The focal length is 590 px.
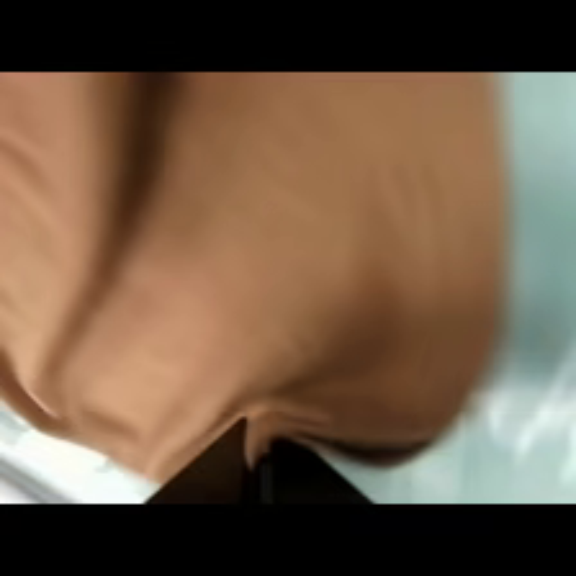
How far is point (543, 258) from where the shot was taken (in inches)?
5.03

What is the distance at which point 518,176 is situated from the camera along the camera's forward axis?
121 millimetres

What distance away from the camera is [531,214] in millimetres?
124

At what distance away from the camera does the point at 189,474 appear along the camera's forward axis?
0.14 metres

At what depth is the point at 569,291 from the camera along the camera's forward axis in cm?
12.8

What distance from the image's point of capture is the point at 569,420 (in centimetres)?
14.6

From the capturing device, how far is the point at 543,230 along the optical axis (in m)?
0.12

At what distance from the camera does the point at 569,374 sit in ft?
0.46
